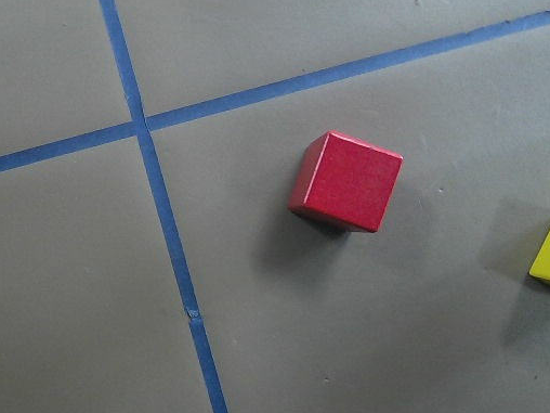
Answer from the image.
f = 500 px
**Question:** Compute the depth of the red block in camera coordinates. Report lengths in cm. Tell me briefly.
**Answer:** About 29.8cm.

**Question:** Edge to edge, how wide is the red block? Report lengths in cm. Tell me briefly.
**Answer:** 5.7cm or so.

